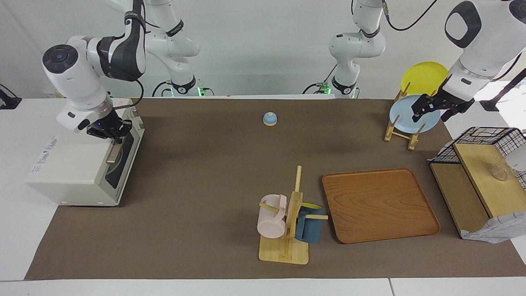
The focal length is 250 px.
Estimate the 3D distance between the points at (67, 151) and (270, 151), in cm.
70.1
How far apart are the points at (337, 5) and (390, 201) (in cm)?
118.1
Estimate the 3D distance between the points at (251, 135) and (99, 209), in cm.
63.8
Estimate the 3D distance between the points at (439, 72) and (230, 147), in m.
0.947
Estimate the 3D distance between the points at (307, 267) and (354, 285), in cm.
14.5
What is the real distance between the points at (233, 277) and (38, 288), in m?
0.584
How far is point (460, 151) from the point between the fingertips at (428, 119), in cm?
24.3
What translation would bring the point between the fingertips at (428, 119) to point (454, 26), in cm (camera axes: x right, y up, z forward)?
-6.2, 19.9, -18.9
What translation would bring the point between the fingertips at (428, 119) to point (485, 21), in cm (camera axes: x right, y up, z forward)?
-4.0, 18.0, -24.5
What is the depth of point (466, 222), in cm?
88.5
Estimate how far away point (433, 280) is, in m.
0.790
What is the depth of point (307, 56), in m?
1.771
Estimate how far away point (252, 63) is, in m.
1.799
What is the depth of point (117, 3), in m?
0.679
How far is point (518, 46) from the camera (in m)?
0.507
